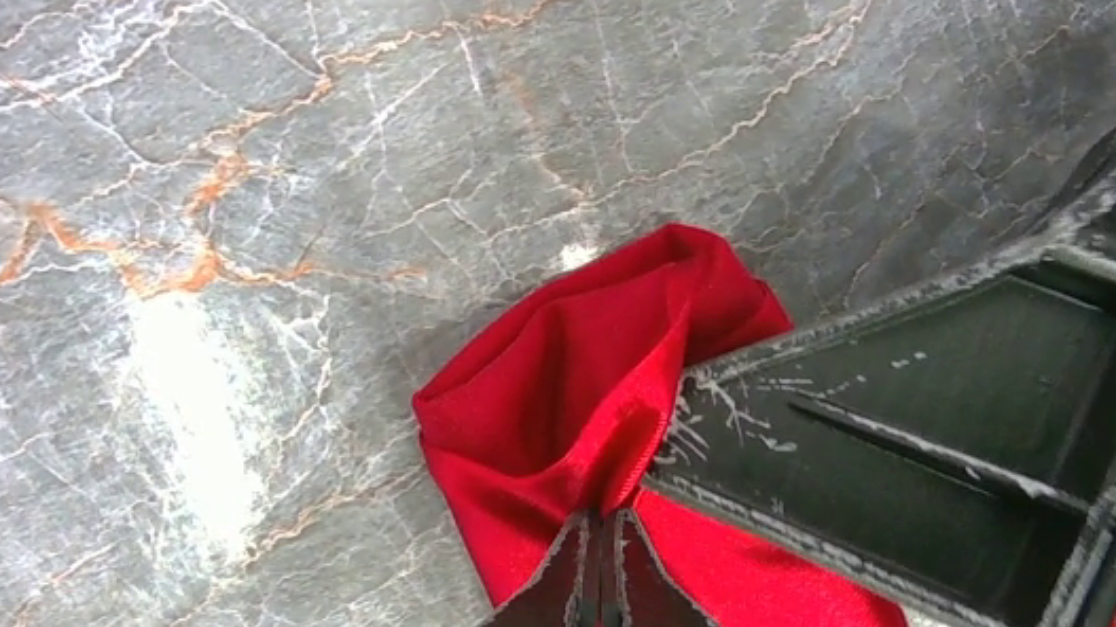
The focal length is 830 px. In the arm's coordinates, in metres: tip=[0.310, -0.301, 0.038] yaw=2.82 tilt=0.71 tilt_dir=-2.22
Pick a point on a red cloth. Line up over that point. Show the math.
Red cloth: at (545, 422)
Going straight down, the gripper lands at: (569, 489)
Offset right in the picture ≈ -0.007 m
Offset up in the picture ≈ 0.018 m
Picture right, in the arm's axes = (cos(yaw), sin(yaw)) = (cos(2.82), sin(2.82)) = (-0.949, 0.316)
Picture up, in the arm's axes = (-sin(yaw), cos(yaw)) = (-0.316, -0.949)
Move = offset right × picture right + offset up × picture up = -0.007 × (-0.949, 0.316) + 0.018 × (-0.316, -0.949) = (0.001, -0.019) m
New position = tip + move = (0.310, -0.301) + (0.001, -0.019) = (0.311, -0.320) m
Length of the move = √(0.001² + (-0.019)²) = 0.019 m
Lined up to begin with (within 0.02 m)? 0.019 < 0.02, so yes
